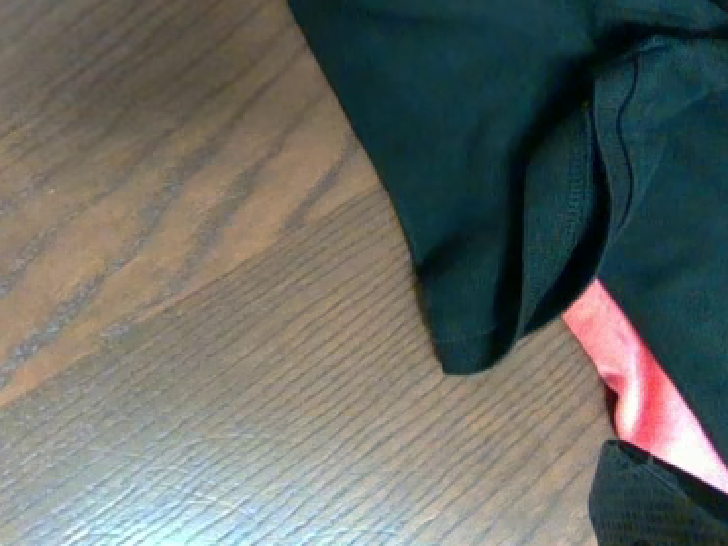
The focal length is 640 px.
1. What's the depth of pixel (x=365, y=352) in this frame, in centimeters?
25.1 cm
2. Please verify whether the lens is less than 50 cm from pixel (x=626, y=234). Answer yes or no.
yes
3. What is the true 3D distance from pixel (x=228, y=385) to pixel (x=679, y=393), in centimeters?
17.9 cm
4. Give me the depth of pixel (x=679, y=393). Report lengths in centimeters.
27.3 cm
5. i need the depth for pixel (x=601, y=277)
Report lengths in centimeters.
26.9 cm
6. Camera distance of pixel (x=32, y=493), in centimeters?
21.8 cm
